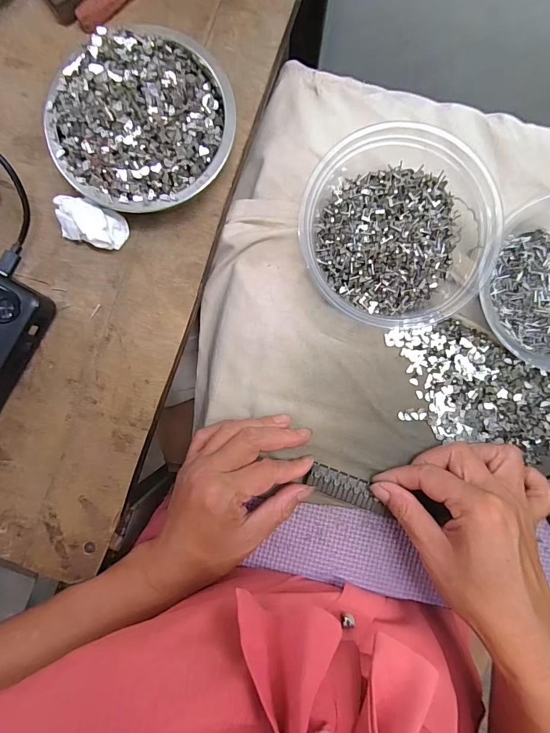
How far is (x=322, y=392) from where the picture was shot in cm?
28.5

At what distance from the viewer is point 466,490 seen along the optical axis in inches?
8.91

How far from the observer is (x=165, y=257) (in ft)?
0.866

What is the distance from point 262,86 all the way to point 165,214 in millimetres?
118

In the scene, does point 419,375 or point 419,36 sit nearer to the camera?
point 419,375

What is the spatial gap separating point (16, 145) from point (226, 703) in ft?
1.197

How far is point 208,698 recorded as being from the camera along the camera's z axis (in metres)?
0.161

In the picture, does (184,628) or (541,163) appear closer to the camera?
(184,628)

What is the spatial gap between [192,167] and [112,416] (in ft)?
0.588

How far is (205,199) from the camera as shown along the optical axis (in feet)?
0.877

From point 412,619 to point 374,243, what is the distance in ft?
0.894

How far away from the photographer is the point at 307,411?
0.285 meters

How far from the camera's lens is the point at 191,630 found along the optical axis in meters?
0.187

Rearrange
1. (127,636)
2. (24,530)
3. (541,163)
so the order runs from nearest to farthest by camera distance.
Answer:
(127,636)
(24,530)
(541,163)

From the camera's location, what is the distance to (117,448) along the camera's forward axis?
25.9 cm

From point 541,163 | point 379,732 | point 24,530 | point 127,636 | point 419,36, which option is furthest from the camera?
point 419,36

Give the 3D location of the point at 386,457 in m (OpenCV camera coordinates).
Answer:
(0.085, 0.070, 0.281)

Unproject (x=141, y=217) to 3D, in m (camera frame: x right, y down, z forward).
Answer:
(-0.095, -0.107, 0.263)

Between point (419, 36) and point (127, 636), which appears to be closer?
point (127, 636)

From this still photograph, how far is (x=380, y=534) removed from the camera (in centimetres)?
28.4

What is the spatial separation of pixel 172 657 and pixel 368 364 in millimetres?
215

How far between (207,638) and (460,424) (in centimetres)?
21.9

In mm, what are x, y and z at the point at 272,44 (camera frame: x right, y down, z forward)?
(-2, -237, 270)
